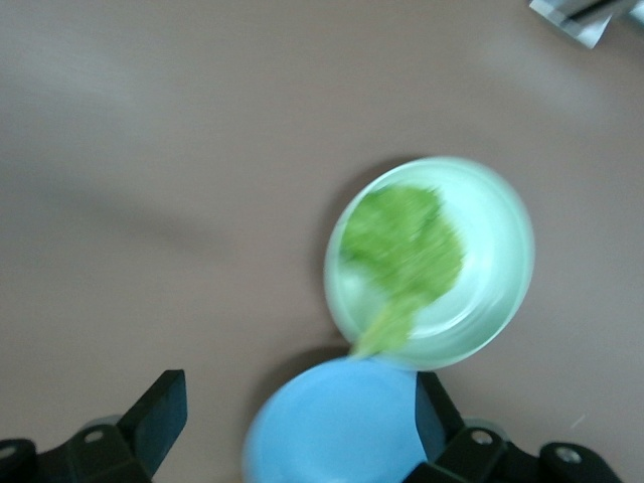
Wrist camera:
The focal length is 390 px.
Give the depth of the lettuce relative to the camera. roughly 35.3 cm
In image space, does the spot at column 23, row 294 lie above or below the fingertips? above
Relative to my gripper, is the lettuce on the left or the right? right
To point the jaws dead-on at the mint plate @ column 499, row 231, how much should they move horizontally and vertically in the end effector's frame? right 17.9 cm; up 5.7 cm
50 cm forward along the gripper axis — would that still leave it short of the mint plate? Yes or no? no
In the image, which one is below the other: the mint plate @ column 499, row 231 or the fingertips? the fingertips
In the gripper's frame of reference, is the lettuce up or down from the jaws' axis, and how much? up 4.4 cm
